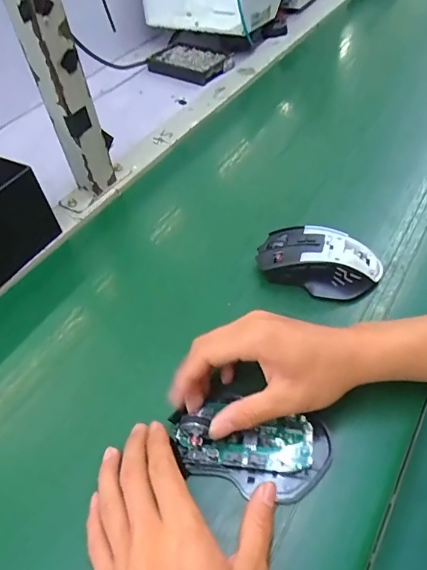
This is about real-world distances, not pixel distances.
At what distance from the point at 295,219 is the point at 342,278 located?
1165 millimetres

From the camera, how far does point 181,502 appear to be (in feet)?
0.824

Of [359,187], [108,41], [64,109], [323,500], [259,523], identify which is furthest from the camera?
[359,187]

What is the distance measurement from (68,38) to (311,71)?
758 mm

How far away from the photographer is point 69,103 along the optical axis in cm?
44.6

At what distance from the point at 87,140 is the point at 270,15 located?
1.677 ft

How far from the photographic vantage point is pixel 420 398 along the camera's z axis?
317 millimetres

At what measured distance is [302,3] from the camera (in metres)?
0.939

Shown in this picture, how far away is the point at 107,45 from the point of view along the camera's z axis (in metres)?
0.821

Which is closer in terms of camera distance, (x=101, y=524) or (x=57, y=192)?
(x=101, y=524)

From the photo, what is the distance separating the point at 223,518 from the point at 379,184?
146.4cm

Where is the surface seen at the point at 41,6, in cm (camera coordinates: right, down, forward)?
(-15.8, -25.4, 38.5)

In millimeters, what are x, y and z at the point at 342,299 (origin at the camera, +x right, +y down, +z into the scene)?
(120, 14, 393)

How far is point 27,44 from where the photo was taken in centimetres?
40.7

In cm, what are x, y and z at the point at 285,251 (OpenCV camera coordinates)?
(6.9, -3.2, 40.7)

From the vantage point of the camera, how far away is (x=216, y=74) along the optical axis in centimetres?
72.3

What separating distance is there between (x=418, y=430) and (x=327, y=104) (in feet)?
3.540

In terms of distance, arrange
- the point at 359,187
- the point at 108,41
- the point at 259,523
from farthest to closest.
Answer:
the point at 359,187 → the point at 108,41 → the point at 259,523

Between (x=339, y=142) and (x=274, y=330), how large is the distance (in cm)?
120.7

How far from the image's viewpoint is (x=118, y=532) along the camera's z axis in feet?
0.848

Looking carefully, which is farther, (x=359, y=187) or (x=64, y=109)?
(x=359, y=187)

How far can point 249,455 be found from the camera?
0.990ft
